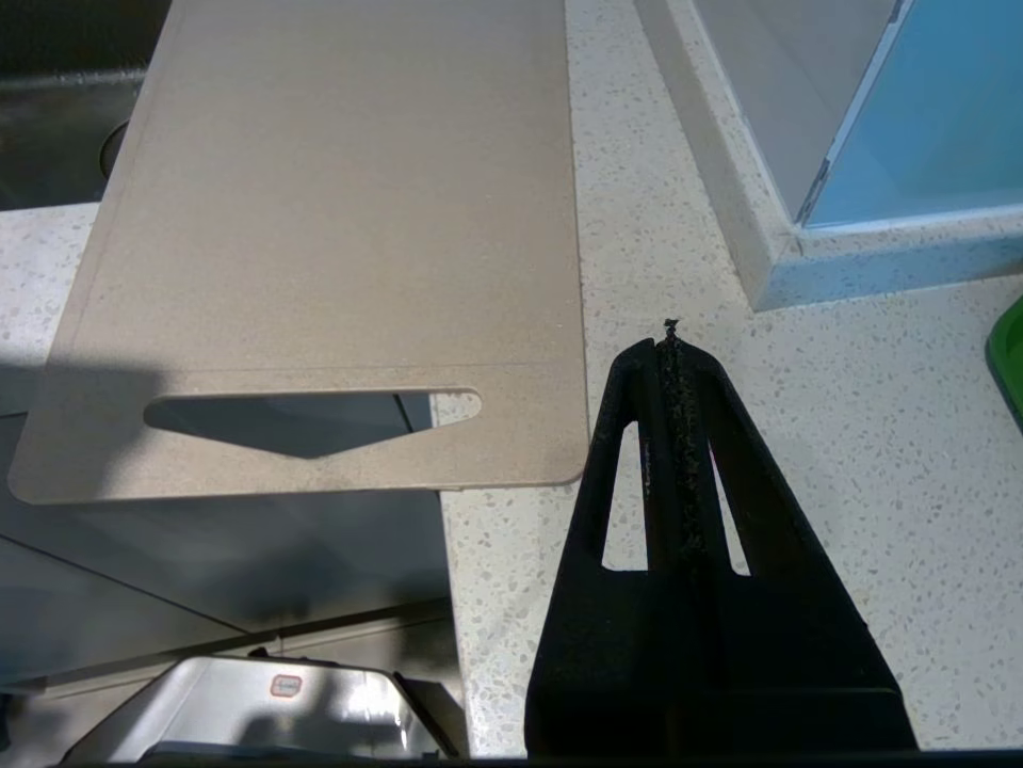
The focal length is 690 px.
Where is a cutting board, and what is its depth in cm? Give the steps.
Position in the image: (340, 203)
Endpoints: (83, 254), (577, 234)
Span in pixels = √((577 − 83)² + (254 − 234)²) = 494 px
True span ≈ 26.0 cm
Distance = focal length × true span ÷ span in pixels = 690 × 26.0 ÷ 494 = 36.3 cm
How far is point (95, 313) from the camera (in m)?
0.340
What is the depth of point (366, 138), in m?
0.405
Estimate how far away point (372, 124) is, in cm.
41.1
